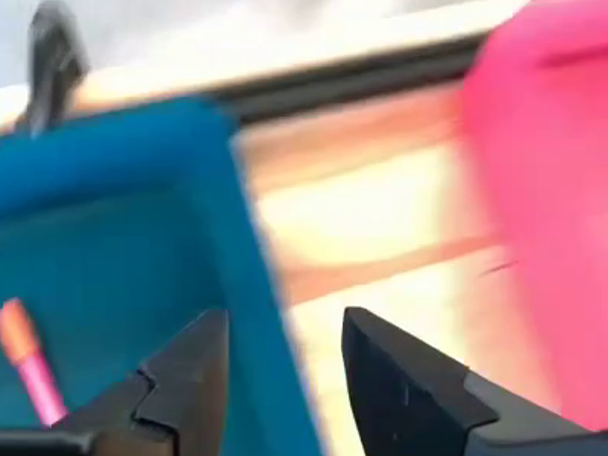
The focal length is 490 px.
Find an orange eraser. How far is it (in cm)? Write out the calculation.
Location: (14, 326)
Edge pixels: (3, 306), (28, 356)
Apparent span = √((28 − 3)² + (356 − 306)²) = 56 px
Real span ≈ 2.5 cm
Depth = focal length × real span ÷ apparent span = 490 × 2.5 ÷ 56 = 21.9 cm
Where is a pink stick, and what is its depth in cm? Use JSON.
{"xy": [31, 368], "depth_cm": 21.6}
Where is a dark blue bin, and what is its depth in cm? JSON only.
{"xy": [85, 220], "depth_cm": 23.7}
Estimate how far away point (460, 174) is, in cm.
27.1
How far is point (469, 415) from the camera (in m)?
0.062
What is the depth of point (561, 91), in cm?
29.0
